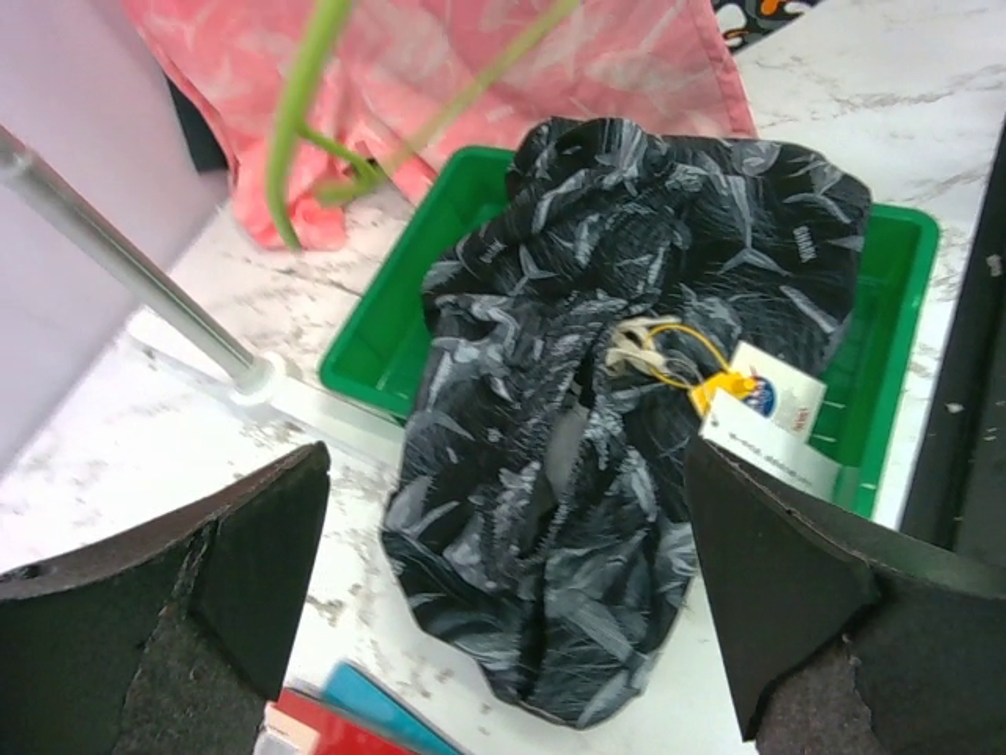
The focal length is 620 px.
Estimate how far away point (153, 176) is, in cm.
63.0
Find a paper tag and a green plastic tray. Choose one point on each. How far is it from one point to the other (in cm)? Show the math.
Paper tag: at (788, 397), depth ≈ 38.7 cm
Green plastic tray: at (374, 360), depth ≈ 49.9 cm
Difference in the image plane ≈ 28.6 cm
Depth difference = 49.9 − 38.7 = 11.2 cm
Total distance = √(difference in the image plane² + depth difference²) = √(28.6² + 11.2²) = 30.7 cm
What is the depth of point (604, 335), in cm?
38.2
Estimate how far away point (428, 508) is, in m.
0.347
